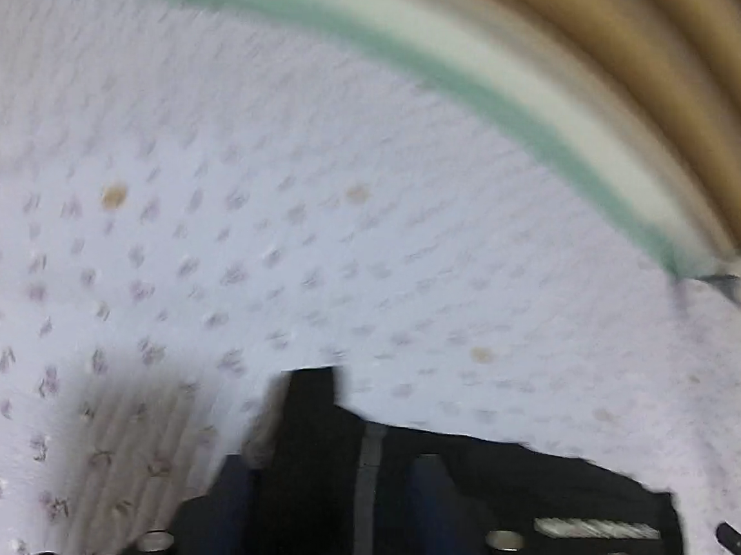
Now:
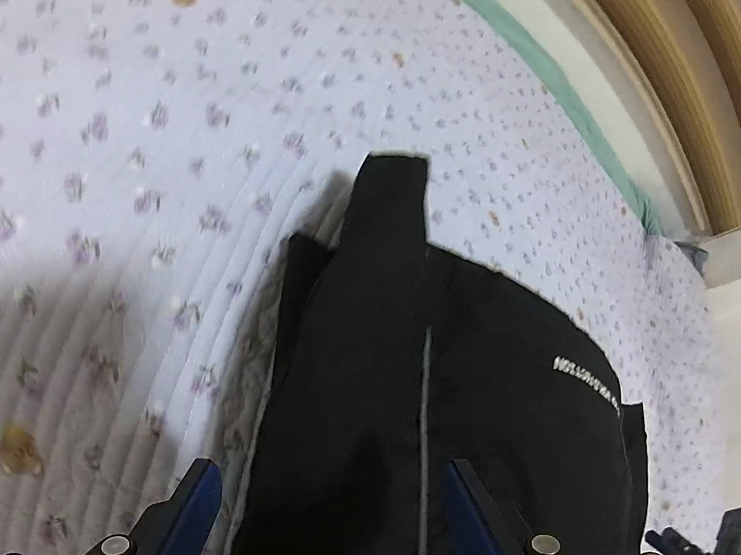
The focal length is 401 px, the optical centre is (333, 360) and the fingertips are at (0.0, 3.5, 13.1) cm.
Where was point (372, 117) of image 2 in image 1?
[330, 284]
